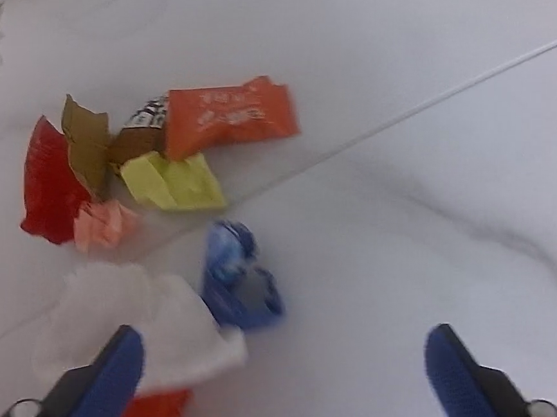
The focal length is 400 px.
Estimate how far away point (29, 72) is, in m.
0.395
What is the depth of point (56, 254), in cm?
26.3
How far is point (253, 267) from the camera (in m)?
0.204
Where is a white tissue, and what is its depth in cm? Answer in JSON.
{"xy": [155, 322], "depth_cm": 16.8}
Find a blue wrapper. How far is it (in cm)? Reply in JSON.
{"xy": [235, 277], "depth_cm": 18.1}
